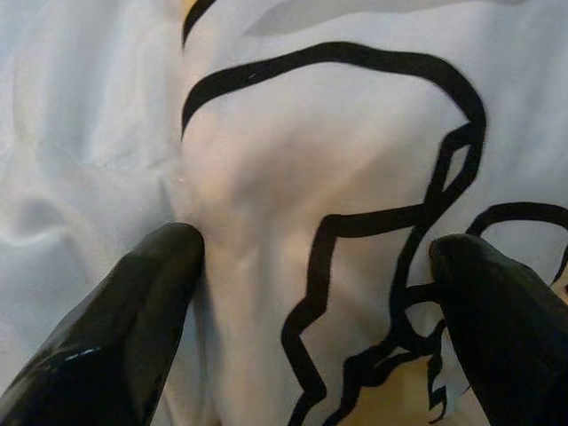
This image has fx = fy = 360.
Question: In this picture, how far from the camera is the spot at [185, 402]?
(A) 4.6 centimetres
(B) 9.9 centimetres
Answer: B

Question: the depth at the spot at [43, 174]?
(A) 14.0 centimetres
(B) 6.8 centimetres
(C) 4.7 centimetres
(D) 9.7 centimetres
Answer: D

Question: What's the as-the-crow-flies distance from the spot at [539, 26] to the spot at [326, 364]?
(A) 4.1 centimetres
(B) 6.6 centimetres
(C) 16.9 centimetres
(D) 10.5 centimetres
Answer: D

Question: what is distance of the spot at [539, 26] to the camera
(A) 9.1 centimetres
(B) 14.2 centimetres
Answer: A

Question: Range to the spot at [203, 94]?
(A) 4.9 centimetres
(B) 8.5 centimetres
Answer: B

